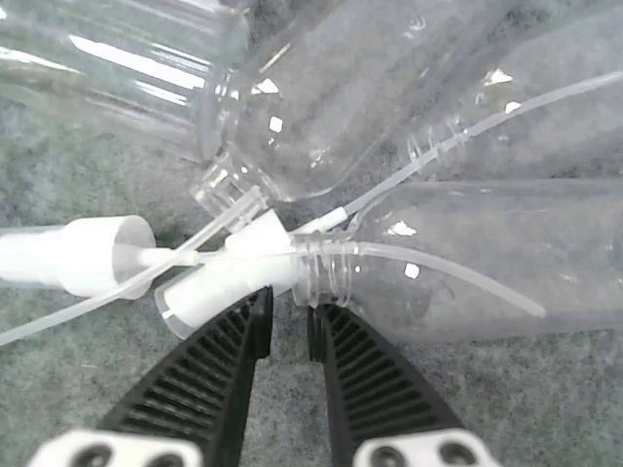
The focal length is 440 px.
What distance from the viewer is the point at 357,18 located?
15.2cm

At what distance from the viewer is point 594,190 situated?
139mm

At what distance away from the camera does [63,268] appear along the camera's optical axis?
127 millimetres

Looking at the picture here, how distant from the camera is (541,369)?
5.63 inches

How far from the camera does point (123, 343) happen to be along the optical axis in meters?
0.15

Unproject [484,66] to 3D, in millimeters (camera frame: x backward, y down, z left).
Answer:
(-152, -57, -61)

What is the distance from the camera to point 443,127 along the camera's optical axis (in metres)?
0.15

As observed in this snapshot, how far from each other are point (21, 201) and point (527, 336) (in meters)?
0.17

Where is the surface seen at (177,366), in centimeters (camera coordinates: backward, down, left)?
(-9.8, 3.0, 2.9)

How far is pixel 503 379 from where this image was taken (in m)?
0.14

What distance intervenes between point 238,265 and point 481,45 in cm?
11.2

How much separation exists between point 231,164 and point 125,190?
0.124ft

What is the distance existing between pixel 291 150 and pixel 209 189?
0.100 feet

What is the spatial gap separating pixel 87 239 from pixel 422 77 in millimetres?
119

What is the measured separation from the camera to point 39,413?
145 mm

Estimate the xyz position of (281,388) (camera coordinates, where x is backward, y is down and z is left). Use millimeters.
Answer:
(-146, 51, 8)

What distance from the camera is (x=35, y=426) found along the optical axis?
0.472 ft

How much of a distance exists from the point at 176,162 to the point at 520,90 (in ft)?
0.39
